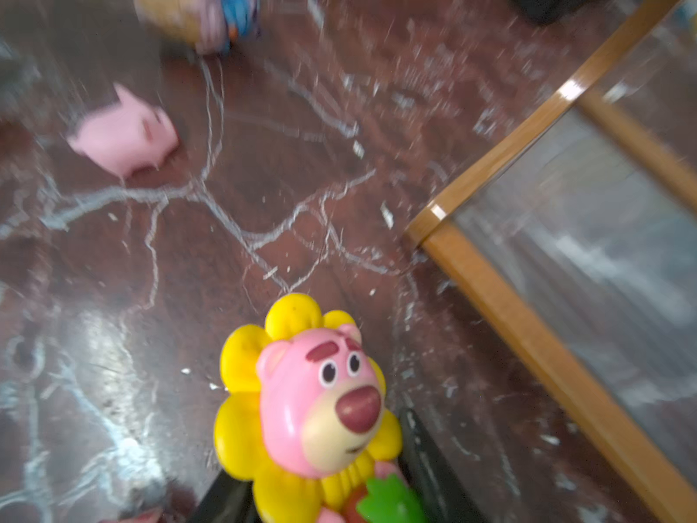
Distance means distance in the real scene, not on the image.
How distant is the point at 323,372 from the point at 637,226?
26.0 centimetres

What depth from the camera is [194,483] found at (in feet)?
0.418

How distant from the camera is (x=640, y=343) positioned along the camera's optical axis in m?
0.190

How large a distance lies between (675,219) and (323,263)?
25.7 cm

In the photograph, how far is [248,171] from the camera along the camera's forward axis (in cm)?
18.0

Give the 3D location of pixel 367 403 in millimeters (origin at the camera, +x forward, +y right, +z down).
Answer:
(71, 4, 31)

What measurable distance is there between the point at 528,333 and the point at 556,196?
0.114 meters

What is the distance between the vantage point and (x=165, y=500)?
0.405 ft

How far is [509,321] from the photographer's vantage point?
15.2 centimetres

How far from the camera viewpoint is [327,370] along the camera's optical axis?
72 millimetres

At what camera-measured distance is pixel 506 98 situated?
243mm

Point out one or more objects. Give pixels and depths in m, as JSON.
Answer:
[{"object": "shelves", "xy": [532, 334], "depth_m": 0.152}]

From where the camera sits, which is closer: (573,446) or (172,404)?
(172,404)

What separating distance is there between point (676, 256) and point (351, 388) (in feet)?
0.880

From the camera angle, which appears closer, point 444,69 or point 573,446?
point 573,446

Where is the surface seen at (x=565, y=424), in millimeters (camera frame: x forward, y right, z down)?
(167, 117, 82)

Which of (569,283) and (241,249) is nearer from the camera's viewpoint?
(241,249)

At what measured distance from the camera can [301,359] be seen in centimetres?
7.2
